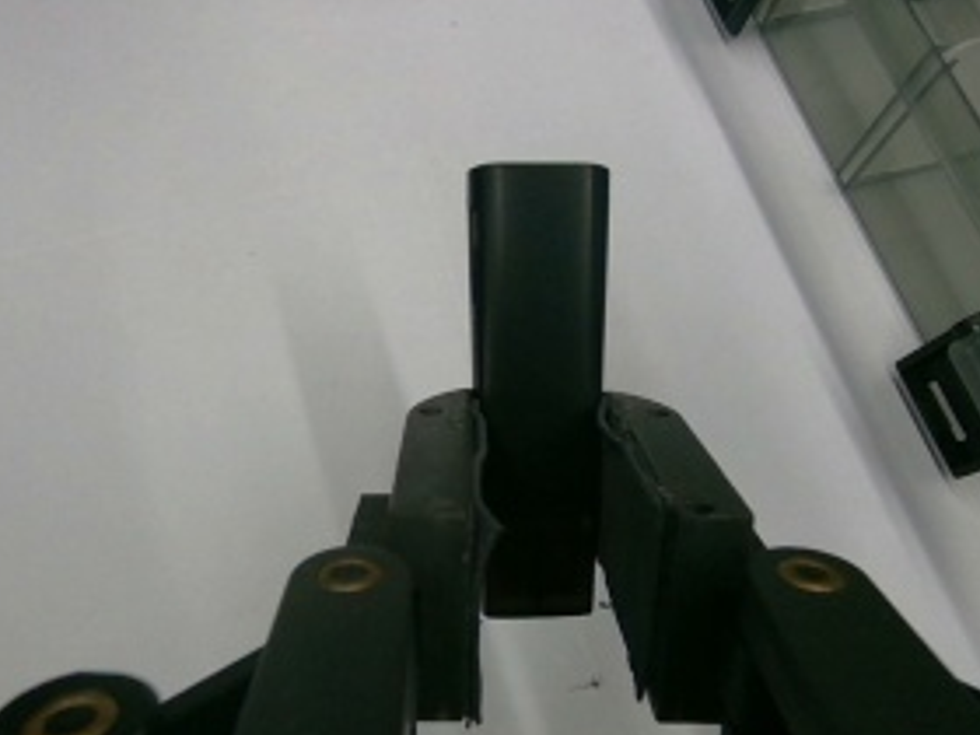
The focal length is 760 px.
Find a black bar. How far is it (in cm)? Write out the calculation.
Location: (540, 204)
Opposite edges: (539, 166), (539, 614)
Size in the image = 614 - 166 = 448 px
True size ~ 5.6 cm
Depth = focal length * true size / size in the image = 760 * 5.6 / 448 = 9.5 cm
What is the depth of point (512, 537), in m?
0.098
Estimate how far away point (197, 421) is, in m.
0.156
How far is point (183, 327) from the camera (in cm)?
16.2
